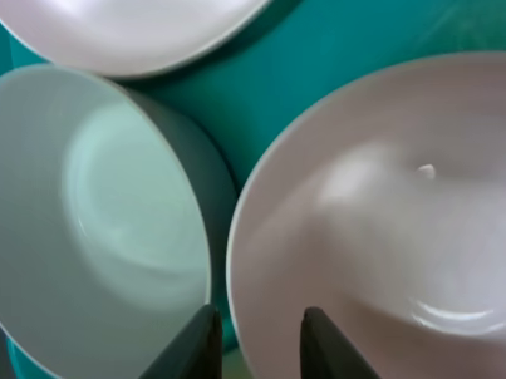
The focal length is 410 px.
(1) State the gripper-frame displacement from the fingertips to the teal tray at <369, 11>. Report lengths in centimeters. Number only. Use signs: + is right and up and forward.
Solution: [+3.6, +6.6, +7.1]
